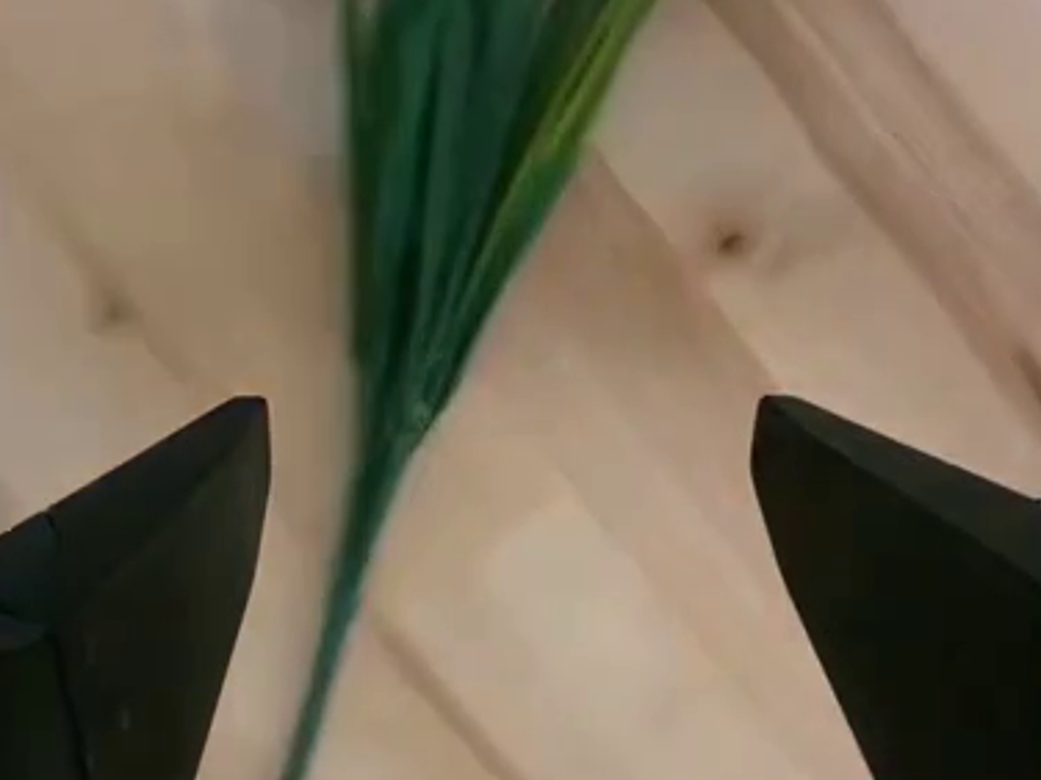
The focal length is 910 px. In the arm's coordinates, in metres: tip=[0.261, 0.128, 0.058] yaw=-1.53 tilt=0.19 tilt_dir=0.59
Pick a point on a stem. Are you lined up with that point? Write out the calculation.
Stem: pixel (455, 131)
Spot straight below the gripper: (537, 318)
Error right in the image: about -0.016 m
Error up in the image: about 0.037 m
Image right, in the arm's axes = (cos(yaw), sin(yaw)) = (cos(-1.53), sin(-1.53)) = (0.041, -0.999)
Image up, in the arm's axes = (-sin(yaw), cos(yaw)) = (0.999, 0.041)
Move = error right * image right + error up * image up = -0.016 * (0.041, -0.999) + 0.037 * (0.999, 0.041) = (0.036, 0.018) m
New position = tip + move = (0.261, 0.128) + (0.036, 0.018) = (0.297, 0.146) m
Length of the move = sqrt(0.036^2 + 0.018^2) = 0.040 m
Lined up (within 0.02 m)? 0.040 >= 0.02, so no
